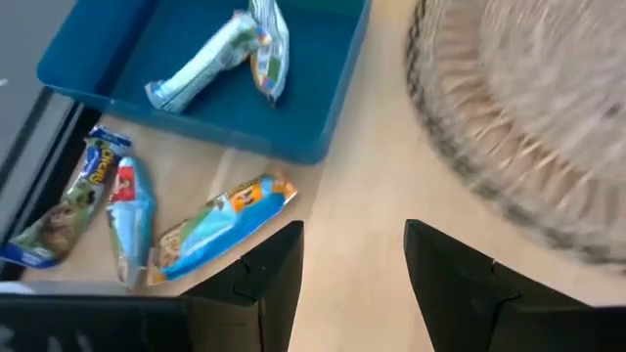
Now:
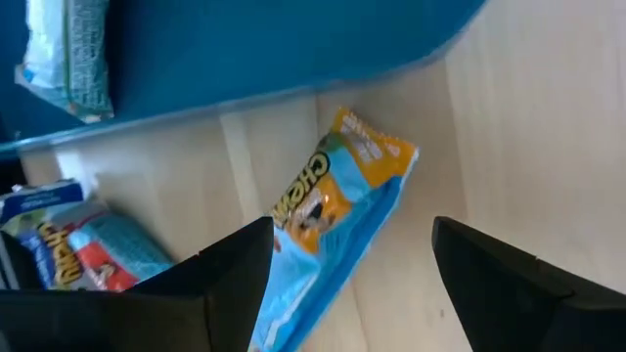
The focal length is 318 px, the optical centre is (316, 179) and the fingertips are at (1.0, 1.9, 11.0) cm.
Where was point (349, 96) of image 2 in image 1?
[283, 164]
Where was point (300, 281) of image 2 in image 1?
[222, 222]
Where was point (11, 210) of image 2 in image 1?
[96, 134]
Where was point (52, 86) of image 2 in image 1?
[162, 97]
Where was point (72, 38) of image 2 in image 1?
[188, 86]
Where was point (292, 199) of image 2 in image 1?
[240, 188]
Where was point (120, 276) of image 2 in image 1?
[131, 190]
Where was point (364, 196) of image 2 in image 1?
[269, 194]
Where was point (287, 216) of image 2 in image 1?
[234, 193]
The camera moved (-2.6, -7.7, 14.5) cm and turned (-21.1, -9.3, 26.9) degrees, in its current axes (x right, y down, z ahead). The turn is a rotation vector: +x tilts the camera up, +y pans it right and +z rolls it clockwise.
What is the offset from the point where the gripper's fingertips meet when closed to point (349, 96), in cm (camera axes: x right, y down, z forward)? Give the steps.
Same point in image 1: (283, 164)
Lens distortion: small
With the camera's turn undone = (283, 164) rotated by (21.1, 9.3, -26.9) degrees = (301, 50)
Disparity in x = 301 - 349 = -48 px
Pixels from centre = 301 - 316 = -15 px
Depth = (focal length × move right - pixels from centre × move ahead) / disparity = (318 × (-2.6) - (-15) × 14.5) / (-48) = (-826.8 - (-217.5)) / (-48) = -609.3 / (-48) = 12.7 cm
Right of the camera = (x - centre x) × depth / focal length = (349 - 316) × 12.7 / 318 = 1.3 cm
Down from the camera = (y - centre y) × depth / focal length = (96 - 179) × 12.7 / 318 = -3.3 cm
From the fingertips = (right, down, depth) - fingertips = (1.3, -3.3, 12.7) - (1.0, 1.9, 11.0) = (0.3, -5.2, 1.7) cm
Would the fingertips close on that exact spot? no
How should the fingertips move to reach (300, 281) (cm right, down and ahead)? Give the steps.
Same point in image 1: (222, 222)
Lens distortion: small
With the camera's turn undone = (222, 222) rotated by (21.1, 9.3, -26.9) degrees = (276, 133)
Disparity in y = 133 - 281 = -148 px
Pixels from centre = 133 - 179 = -46 px
Depth = (focal length × move down - pixels from centre × move ahead) / disparity = (318 × (-7.7) - (-46) × 14.5) / (-148) = (-2448.6 - (-667)) / (-148) = -1781.6 / (-148) = 12.0 cm
Right of the camera = (x - centre x) × depth / focal length = (300 - 316) × 12.0 / 318 = -0.6 cm
Down from the camera = (y - centre y) × depth / focal length = (281 - 179) × 12.0 / 318 = 3.8 cm
From the fingertips = (right, down, depth) - fingertips = (-0.6, 3.8, 12.0) - (1.0, 1.9, 11.0) = (-1.6, 1.9, 1.0) cm
Would the fingertips close on that exact spot? no
